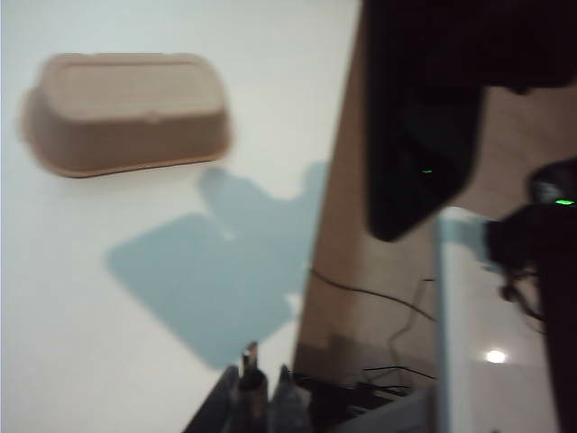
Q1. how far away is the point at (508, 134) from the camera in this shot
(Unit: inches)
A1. ~85.2 inches

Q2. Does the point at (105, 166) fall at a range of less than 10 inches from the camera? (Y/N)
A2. N

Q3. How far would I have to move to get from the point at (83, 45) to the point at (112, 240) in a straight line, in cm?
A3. ~23.0 centimeters

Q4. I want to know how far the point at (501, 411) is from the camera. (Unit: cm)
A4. ~41.6 centimeters

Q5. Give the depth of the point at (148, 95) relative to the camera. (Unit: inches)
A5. ~14.5 inches

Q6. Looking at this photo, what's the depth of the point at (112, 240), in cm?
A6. ~34.4 centimeters

